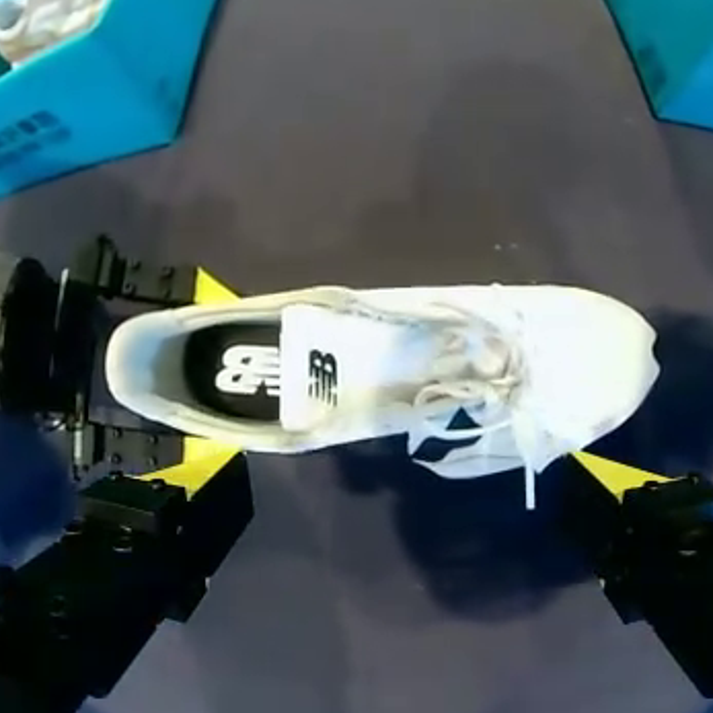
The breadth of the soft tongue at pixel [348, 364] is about 0.039 m.
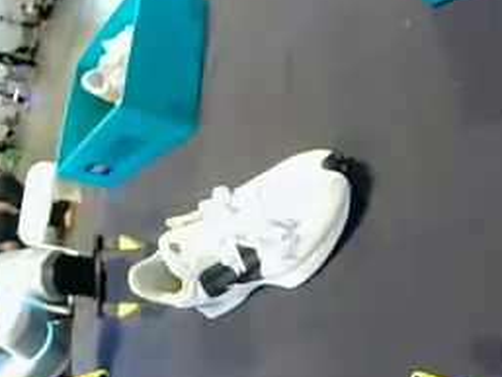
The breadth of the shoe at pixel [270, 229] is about 0.110 m.
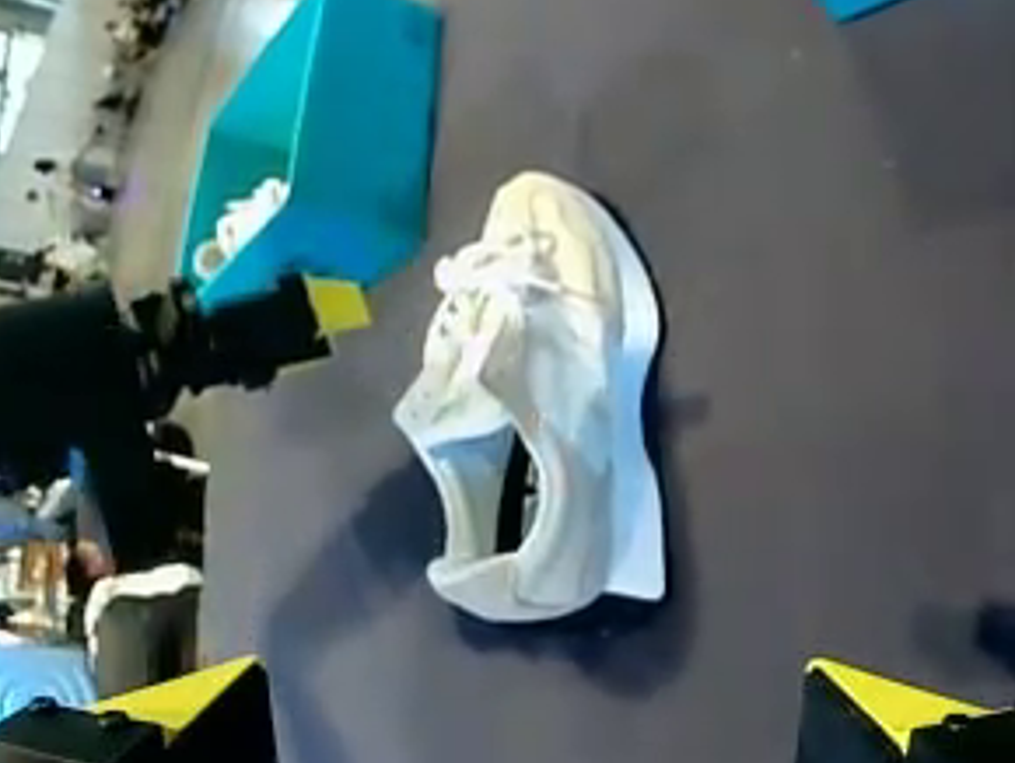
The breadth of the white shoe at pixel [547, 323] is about 0.133 m.
